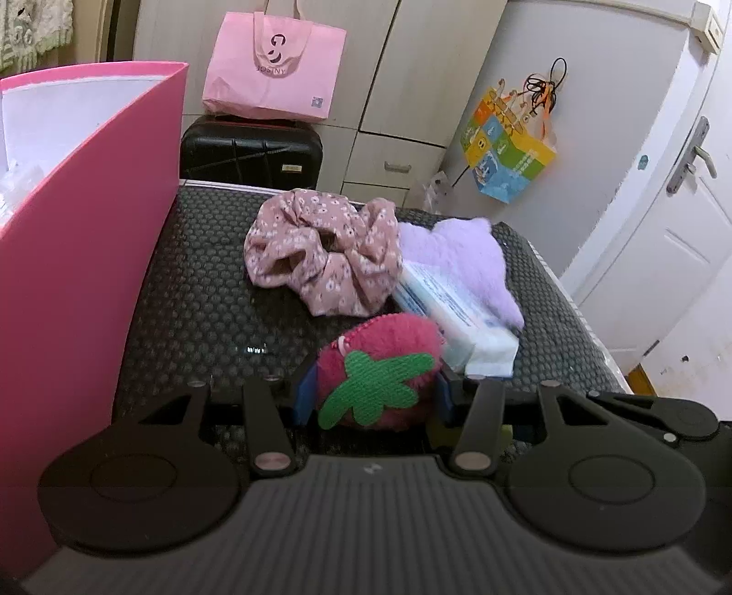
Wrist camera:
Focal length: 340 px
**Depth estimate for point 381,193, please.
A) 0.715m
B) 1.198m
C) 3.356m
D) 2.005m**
B

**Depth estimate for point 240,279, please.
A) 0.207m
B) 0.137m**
A

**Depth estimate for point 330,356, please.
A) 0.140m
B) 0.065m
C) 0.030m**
A

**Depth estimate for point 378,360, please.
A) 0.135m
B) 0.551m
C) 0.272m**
A

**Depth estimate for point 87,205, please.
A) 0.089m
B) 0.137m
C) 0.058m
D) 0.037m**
A

